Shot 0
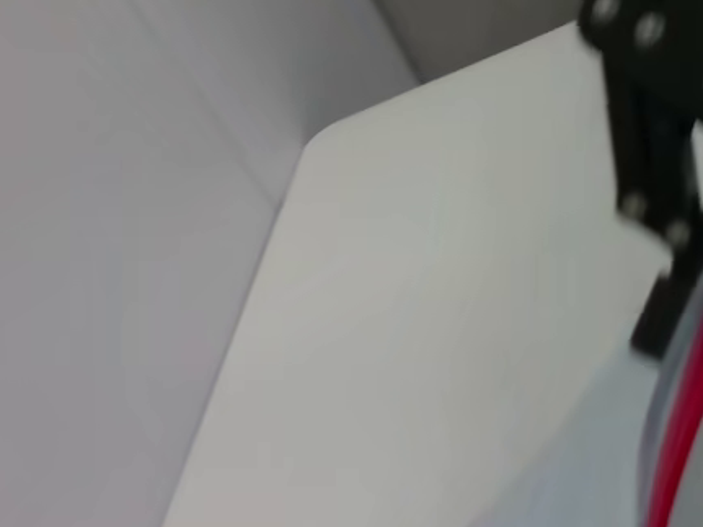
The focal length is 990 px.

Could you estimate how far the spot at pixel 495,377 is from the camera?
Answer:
approximately 46.0 centimeters
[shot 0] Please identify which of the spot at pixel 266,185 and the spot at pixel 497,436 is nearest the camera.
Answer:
the spot at pixel 497,436
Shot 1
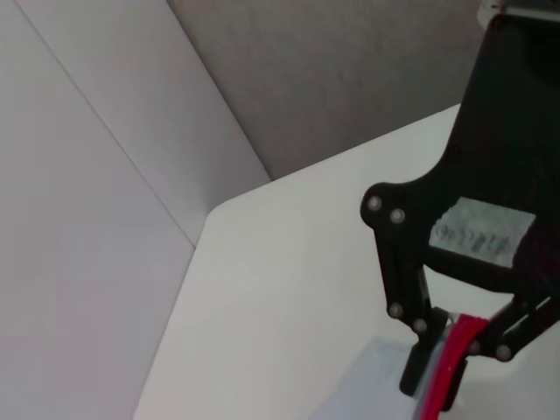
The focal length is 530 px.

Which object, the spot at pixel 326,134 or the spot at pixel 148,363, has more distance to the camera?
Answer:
the spot at pixel 326,134
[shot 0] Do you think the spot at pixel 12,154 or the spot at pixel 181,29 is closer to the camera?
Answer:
the spot at pixel 12,154
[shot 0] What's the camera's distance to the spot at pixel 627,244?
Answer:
approximately 47.4 centimeters
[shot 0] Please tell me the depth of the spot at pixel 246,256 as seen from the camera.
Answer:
approximately 65.6 centimeters
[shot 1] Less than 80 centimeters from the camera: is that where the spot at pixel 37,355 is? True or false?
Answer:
true
